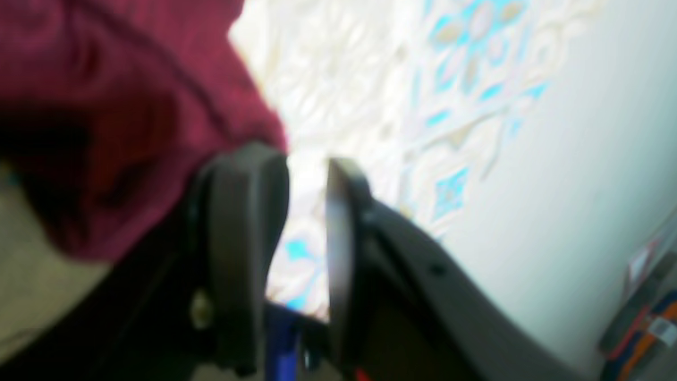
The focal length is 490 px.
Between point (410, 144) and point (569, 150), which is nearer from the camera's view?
point (410, 144)

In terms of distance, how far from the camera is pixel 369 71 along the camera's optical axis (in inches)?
8.08

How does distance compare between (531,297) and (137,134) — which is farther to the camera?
(531,297)

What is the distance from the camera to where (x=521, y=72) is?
0.924 ft

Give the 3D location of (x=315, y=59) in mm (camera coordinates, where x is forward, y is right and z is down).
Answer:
(184, -9, -48)

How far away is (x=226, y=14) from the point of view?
138mm

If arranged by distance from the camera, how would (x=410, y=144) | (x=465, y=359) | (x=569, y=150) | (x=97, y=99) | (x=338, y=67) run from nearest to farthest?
(x=465, y=359), (x=97, y=99), (x=338, y=67), (x=410, y=144), (x=569, y=150)

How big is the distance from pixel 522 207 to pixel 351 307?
11.63 inches

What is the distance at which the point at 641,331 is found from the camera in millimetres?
744

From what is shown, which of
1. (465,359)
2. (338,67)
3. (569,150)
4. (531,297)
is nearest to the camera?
(465,359)

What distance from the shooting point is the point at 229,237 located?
3.35 inches

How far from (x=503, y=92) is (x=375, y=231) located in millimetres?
215

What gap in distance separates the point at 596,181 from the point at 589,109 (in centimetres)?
9.6

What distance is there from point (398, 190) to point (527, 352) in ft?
0.62

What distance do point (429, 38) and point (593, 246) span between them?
38.1 cm

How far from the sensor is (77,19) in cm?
11.1

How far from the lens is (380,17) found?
197 millimetres

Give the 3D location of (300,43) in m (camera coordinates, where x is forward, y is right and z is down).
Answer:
(0.177, -0.014, -0.052)

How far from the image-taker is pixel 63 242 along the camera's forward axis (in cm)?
13.0

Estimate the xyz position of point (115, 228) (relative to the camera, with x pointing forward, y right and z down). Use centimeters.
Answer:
(13.3, -6.4, 1.1)

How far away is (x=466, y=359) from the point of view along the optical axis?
0.06 meters

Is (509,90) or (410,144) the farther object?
(509,90)
